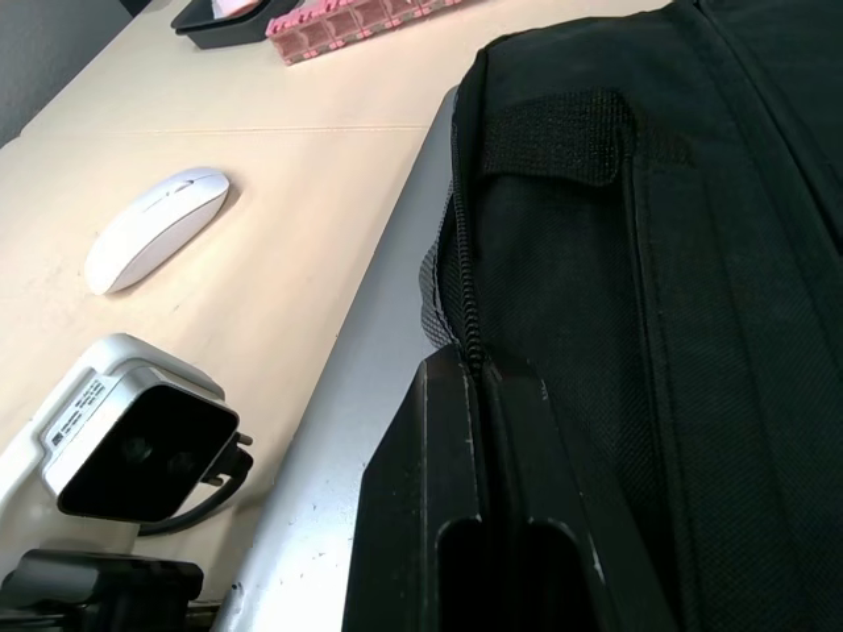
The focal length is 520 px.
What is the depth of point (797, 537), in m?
0.076
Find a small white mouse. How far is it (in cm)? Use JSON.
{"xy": [162, 220], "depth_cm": 32.7}
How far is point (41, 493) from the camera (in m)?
0.133
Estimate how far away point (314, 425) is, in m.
0.150
